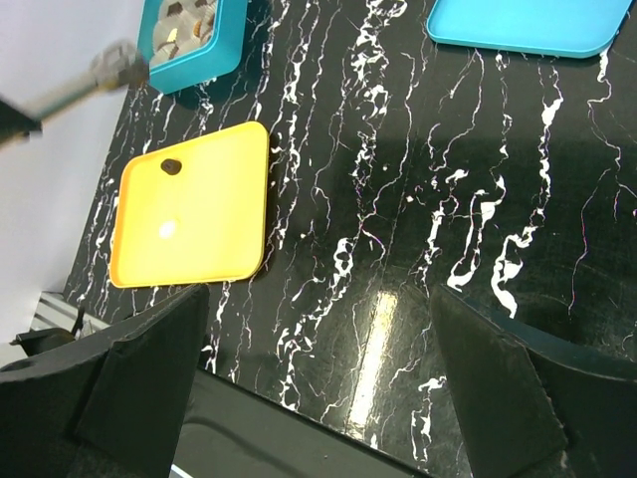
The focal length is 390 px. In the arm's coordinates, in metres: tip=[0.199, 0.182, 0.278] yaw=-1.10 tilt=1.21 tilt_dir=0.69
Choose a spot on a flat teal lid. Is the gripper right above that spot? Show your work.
Flat teal lid: pixel (518, 24)
Where the gripper would land: (460, 330)
Offset right in the image ≈ 0.093 m
Offset up in the image ≈ 0.305 m
Image right, in the arm's axes = (cos(yaw), sin(yaw)) = (cos(-1.10), sin(-1.10)) = (0.454, -0.891)
Image up, in the arm's axes = (-sin(yaw), cos(yaw)) = (0.891, 0.454)
Move = offset right × image right + offset up × image up = 0.093 × (0.454, -0.891) + 0.305 × (0.891, 0.454) = (0.314, 0.056) m
New position = tip + move = (0.199, 0.182) + (0.314, 0.056) = (0.513, 0.238) m
Distance to move = √(0.314² + 0.056²) = 0.319 m
Lined up (within 0.02 m)? 0.319 ≥ 0.02, so no
